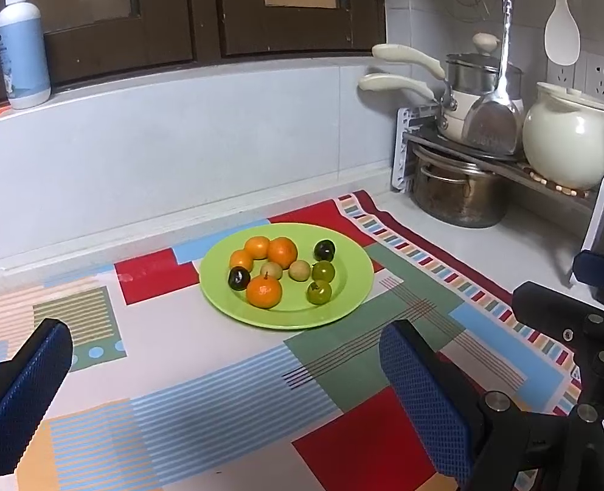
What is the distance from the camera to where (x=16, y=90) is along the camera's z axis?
0.31m

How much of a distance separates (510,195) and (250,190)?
0.46 meters

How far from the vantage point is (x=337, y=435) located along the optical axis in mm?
295

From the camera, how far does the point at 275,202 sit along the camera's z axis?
57.9 cm

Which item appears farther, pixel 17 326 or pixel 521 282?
pixel 521 282

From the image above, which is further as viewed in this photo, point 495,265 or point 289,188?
point 289,188

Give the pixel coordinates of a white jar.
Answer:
[567, 138]

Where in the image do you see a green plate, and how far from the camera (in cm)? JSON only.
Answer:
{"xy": [351, 289], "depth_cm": 44.6}

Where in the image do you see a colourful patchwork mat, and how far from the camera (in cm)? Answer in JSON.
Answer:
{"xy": [218, 411], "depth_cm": 30.9}

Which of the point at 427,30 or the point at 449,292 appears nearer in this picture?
the point at 449,292

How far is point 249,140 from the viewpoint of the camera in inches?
20.59

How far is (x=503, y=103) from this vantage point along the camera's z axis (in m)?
0.49

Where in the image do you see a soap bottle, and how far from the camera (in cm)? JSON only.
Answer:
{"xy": [22, 52], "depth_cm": 29.4}

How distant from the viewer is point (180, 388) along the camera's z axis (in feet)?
1.08

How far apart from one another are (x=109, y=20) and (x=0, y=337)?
0.45m

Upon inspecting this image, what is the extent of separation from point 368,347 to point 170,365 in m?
0.21

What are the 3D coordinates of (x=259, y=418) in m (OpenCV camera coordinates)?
(-0.032, 0.154, 0.307)

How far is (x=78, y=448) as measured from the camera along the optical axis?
0.823 feet

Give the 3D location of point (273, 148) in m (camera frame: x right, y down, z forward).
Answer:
(-0.041, -0.147, 0.551)

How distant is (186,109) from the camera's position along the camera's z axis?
17.55 inches

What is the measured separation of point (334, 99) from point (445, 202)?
25.2cm
